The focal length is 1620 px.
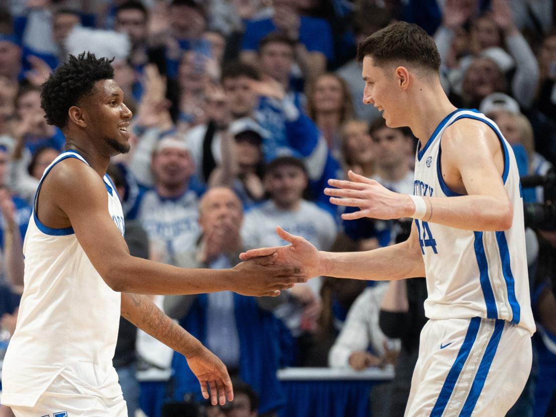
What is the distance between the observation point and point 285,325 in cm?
1266

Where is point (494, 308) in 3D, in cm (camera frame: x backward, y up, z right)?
(-625, -38, 84)

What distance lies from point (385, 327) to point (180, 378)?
1.69m

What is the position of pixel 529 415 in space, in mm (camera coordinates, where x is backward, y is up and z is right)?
(-10326, -1321, 1600)

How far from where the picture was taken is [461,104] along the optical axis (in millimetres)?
15990

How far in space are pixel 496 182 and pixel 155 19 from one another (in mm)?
12784

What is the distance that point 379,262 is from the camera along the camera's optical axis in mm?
7554

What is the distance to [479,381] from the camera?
622 cm

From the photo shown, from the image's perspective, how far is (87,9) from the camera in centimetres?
1952

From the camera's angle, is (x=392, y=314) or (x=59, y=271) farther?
(x=392, y=314)

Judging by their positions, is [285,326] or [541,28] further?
[541,28]

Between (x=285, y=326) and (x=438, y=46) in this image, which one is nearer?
(x=285, y=326)

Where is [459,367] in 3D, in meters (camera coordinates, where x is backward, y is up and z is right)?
(-6.27, -0.62, 0.70)

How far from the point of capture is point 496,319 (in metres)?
6.30

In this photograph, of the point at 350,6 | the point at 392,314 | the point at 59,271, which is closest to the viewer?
the point at 59,271

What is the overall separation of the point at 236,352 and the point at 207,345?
0.23 m

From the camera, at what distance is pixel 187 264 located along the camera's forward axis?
40.4 feet

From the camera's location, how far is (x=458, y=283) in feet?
21.1

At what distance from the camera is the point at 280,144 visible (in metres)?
16.0

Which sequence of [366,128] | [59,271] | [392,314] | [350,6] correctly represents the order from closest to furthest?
[59,271], [392,314], [366,128], [350,6]

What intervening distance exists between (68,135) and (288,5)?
11640 millimetres

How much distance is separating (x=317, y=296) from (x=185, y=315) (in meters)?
1.67

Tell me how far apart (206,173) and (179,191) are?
74cm
